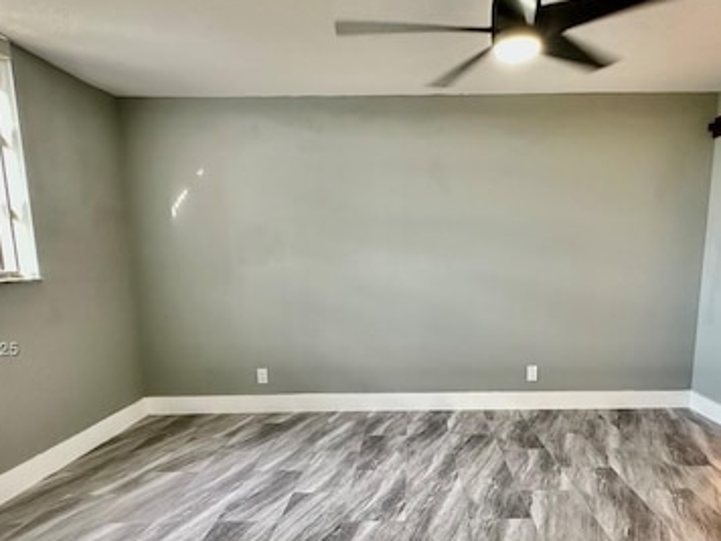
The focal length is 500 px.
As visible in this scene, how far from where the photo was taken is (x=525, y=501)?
99.0 inches

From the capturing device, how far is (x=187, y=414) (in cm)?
432

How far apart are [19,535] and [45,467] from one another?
2.48ft

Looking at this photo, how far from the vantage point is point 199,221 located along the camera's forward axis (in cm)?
435

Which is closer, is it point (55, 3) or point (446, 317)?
point (55, 3)

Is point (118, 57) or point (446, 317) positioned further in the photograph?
point (446, 317)

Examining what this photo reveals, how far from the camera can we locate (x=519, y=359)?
4128 millimetres

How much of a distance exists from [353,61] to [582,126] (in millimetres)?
1922

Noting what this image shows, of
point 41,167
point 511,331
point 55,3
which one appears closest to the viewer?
point 55,3

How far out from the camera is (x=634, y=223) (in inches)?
159

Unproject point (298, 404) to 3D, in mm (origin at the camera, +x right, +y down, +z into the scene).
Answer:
(-519, 1190, 4289)

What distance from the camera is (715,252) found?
12.5ft

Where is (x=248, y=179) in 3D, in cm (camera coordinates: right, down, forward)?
(-87, -69, 432)

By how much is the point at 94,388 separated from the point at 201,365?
849mm

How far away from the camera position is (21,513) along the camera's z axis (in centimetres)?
269

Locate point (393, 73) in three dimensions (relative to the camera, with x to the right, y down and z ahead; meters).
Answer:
(0.26, -1.30, 3.68)

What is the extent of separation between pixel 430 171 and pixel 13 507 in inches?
140

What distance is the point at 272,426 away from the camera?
393 cm

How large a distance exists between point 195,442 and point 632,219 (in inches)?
152

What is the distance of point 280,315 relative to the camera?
4302 millimetres

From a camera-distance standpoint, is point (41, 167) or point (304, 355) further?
point (304, 355)

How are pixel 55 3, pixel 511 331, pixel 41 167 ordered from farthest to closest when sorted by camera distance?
pixel 511 331 → pixel 41 167 → pixel 55 3

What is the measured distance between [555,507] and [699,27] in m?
2.73
